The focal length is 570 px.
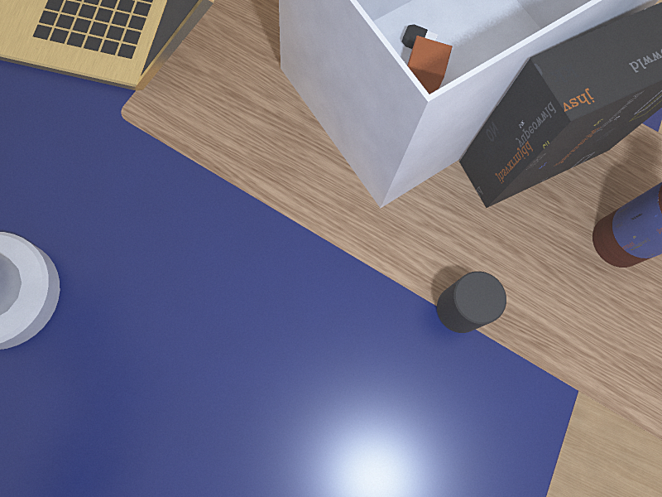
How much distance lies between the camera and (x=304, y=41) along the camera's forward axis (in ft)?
1.772

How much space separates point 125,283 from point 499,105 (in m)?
0.398

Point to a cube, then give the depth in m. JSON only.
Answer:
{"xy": [429, 62], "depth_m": 0.612}

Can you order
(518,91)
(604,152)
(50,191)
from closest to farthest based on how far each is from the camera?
(518,91), (50,191), (604,152)

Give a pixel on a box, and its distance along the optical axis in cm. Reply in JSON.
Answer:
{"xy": [569, 106], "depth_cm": 43.3}

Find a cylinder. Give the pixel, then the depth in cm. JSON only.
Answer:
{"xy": [472, 302], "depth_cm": 51.9}

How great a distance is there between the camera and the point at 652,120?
66.3 centimetres

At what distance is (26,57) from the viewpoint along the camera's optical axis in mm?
616

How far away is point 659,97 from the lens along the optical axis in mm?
502

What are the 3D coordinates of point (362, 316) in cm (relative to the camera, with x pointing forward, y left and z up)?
(57.6, -3.2, -6.9)

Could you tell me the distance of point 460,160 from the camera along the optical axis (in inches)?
24.61

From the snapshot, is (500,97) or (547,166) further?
(547,166)

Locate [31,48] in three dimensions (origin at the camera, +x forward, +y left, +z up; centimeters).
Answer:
(61.9, 32.7, 21.8)

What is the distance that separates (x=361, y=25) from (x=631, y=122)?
0.302 m

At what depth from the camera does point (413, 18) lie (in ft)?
2.212

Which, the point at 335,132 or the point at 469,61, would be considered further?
the point at 469,61

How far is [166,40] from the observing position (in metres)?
0.540

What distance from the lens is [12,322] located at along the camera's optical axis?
517 millimetres

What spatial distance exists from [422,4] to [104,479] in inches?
24.30

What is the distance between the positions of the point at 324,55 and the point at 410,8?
22.2 centimetres
